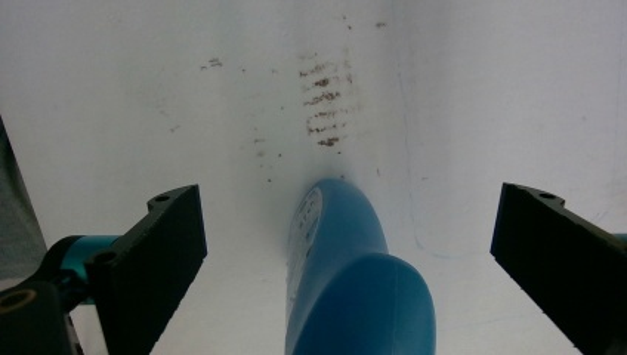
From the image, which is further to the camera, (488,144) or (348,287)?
(488,144)

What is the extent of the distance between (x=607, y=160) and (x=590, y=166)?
14mm

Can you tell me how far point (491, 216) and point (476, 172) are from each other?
0.141 ft

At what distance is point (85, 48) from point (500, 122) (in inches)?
12.75

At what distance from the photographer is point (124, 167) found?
25.1 cm

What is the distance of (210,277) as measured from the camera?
27.4 cm

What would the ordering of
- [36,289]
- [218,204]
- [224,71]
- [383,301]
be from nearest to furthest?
[36,289] < [383,301] < [224,71] < [218,204]

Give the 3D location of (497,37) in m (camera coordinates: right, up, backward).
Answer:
(0.143, 0.108, -0.247)

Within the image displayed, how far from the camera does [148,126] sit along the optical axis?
0.246 metres

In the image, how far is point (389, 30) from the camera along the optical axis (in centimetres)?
24.1

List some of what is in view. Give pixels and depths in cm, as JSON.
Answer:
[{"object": "bottle", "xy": [348, 272], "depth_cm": 12.0}]

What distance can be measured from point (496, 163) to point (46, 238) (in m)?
0.375

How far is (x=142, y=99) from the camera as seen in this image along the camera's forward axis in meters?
0.242

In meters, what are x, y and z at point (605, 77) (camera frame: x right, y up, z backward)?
(0.236, 0.080, -0.258)

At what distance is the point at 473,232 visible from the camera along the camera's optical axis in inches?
10.98

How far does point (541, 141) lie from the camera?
26.5 cm

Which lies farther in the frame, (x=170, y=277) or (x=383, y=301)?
(x=383, y=301)

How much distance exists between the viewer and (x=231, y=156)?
0.834 ft
